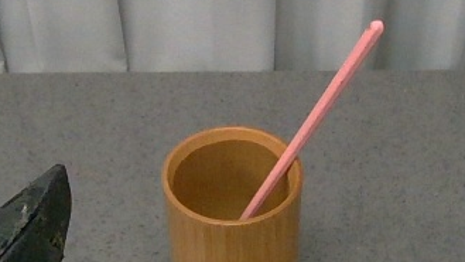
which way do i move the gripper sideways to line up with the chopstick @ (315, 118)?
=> Right.
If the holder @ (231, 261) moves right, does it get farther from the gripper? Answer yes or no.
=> No.
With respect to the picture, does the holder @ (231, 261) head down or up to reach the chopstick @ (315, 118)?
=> Up.
